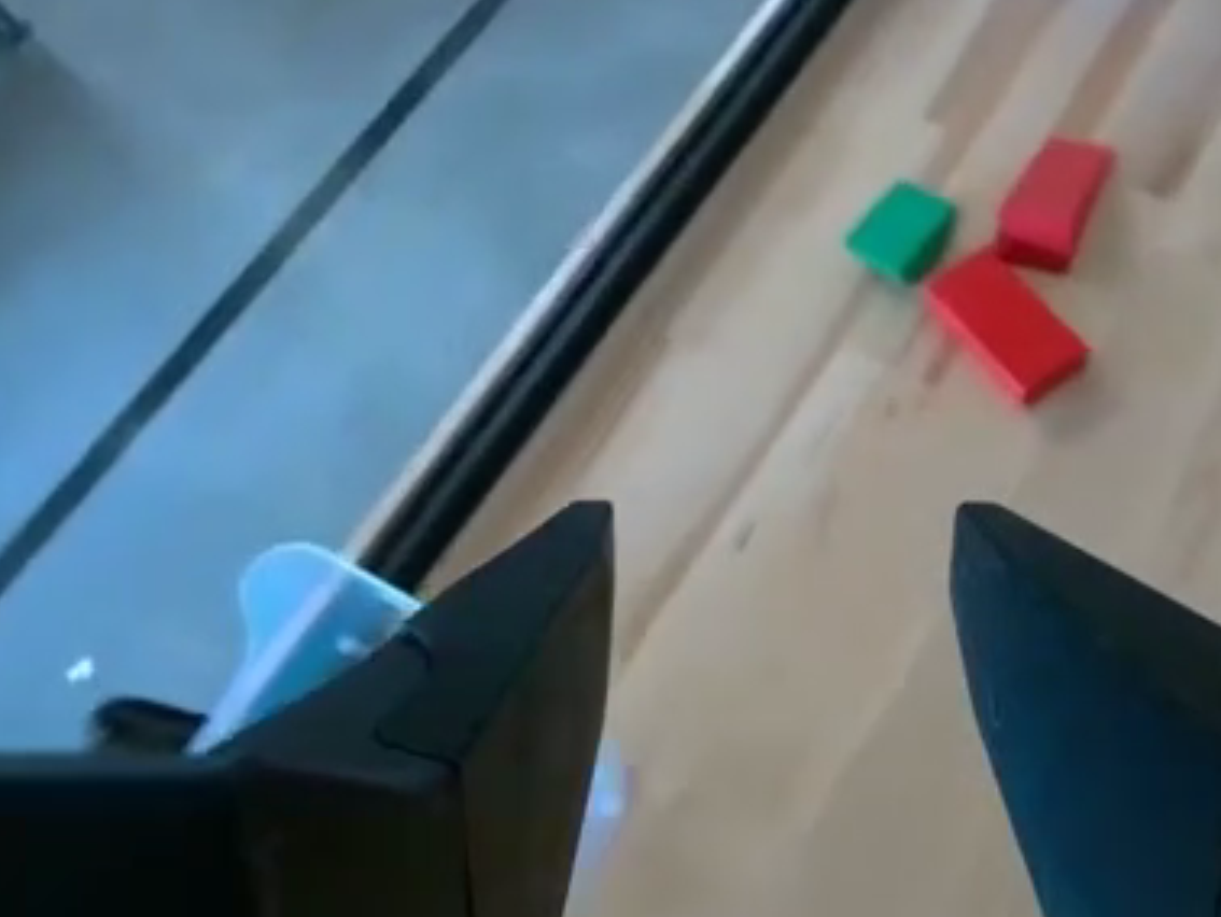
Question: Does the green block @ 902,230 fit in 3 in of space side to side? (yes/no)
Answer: Yes

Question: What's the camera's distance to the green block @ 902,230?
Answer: About 16.4 in

